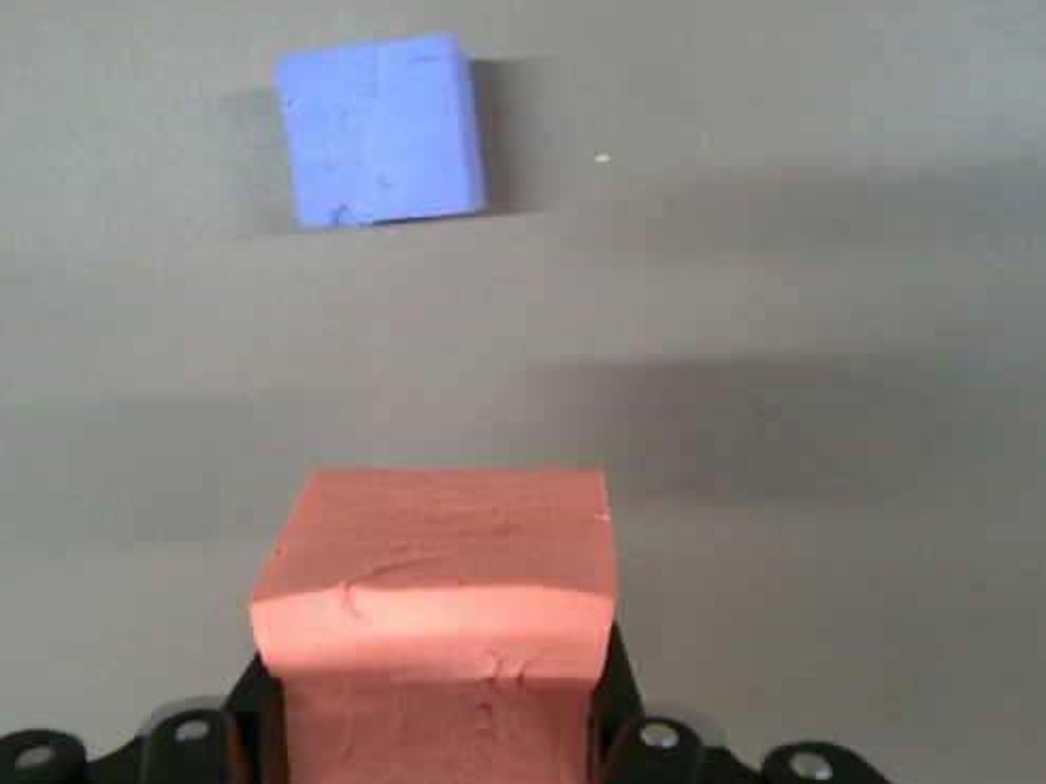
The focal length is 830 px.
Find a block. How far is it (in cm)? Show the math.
Pixel: (380, 124)
Opposite edges: (371, 43), (390, 219)
Apparent size = sqrt((390 - 371)**2 + (219 - 43)**2) = 177 px
True size ~ 5.8 cm
Distance from the camera = focal length * true size / apparent size = 830 * 5.8 / 177 = 27.2 cm
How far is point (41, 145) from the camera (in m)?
0.349
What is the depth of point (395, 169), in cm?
28.3
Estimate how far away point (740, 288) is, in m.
0.342
